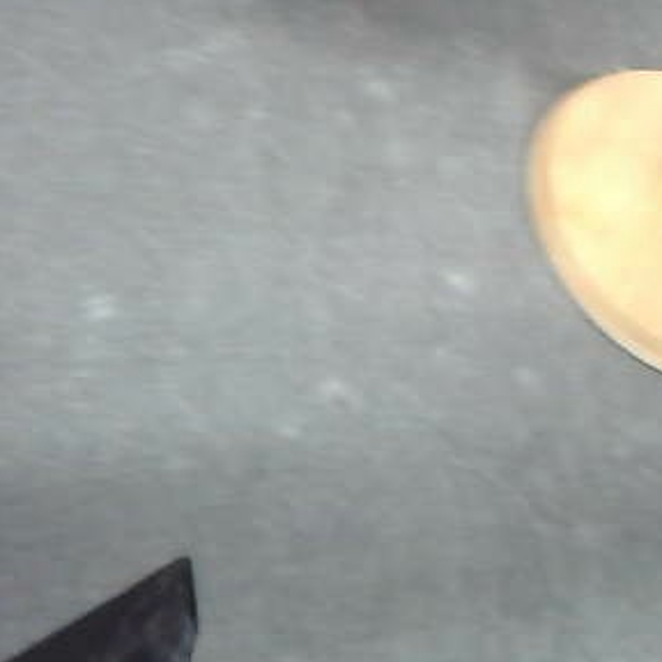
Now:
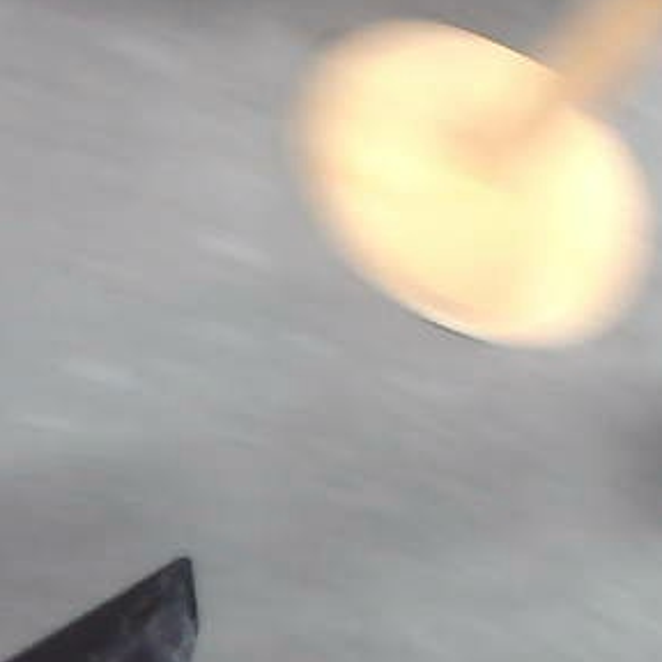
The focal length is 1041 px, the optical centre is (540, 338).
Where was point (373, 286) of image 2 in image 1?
[589, 322]
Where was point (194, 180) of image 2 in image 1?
[433, 213]
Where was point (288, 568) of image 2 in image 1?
[496, 587]
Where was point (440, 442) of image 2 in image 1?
[644, 480]
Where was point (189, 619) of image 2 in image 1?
on the gripper
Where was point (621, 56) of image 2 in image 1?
out of view
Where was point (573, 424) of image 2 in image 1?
out of view
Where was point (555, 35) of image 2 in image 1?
out of view
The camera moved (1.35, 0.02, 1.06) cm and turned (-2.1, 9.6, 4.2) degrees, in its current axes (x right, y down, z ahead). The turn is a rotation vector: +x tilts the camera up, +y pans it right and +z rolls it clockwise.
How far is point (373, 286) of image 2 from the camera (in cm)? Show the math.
In image 1: (589, 322)
Lens distortion: small
With the camera's turn undone = (589, 322) rotated by (2.1, -9.6, -4.2) degrees = (411, 286)
Shift in x = 411 − 373 = 38 px
Pixels from centre = 411 − 540 = -129 px
Depth = (focal length × move right − pixels from centre × move ahead) ÷ shift = (1041 × 1.35 − (-129) × 1.06) ÷ 38 = (1405.35 − (-136.74)) ÷ 38 = 1542.09 ÷ 38 = 40.6 cm
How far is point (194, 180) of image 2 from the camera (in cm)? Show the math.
In image 1: (433, 213)
Lens distortion: small
With the camera's turn undone = (433, 213) rotated by (2.1, -9.6, -4.2) degrees = (240, 184)
Shift in x = 240 − 194 = 46 px
Pixels from centre = 240 − 540 = -300 px
Depth = (focal length × move right − pixels from centre × move ahead) ÷ shift = (1041 × 1.35 − (-300) × 1.06) ÷ 46 = (1405.35 − (-318)) ÷ 46 = 1723.35 ÷ 46 = 37.5 cm
